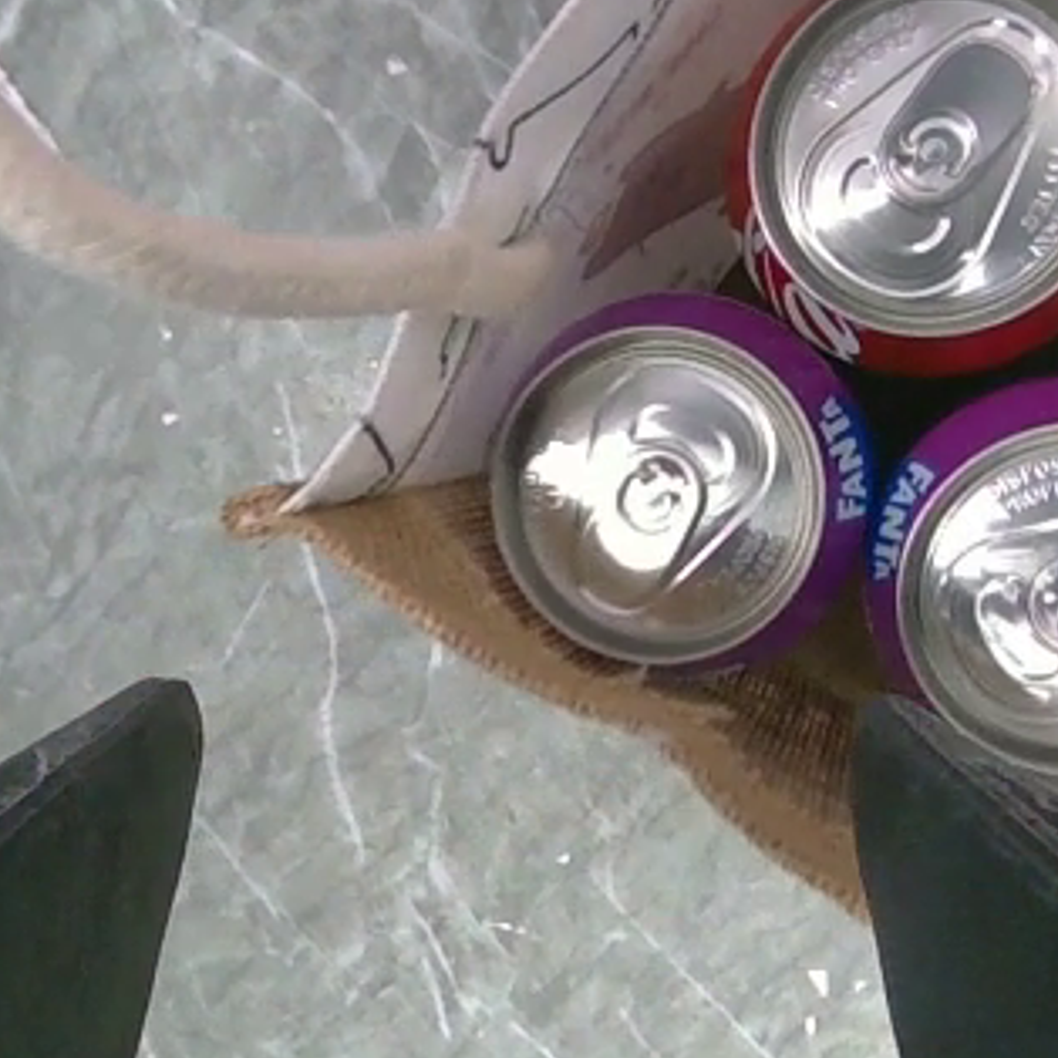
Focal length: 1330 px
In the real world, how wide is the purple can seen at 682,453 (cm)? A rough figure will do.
About 6 cm
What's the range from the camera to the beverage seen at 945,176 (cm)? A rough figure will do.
About 19 cm
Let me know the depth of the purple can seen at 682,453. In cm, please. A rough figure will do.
About 21 cm
